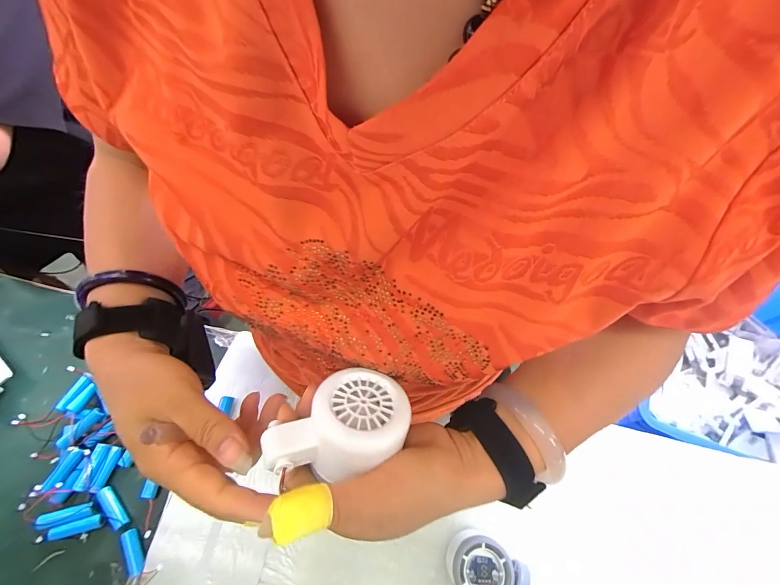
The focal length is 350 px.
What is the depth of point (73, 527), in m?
0.378
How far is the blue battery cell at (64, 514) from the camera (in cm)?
38.4
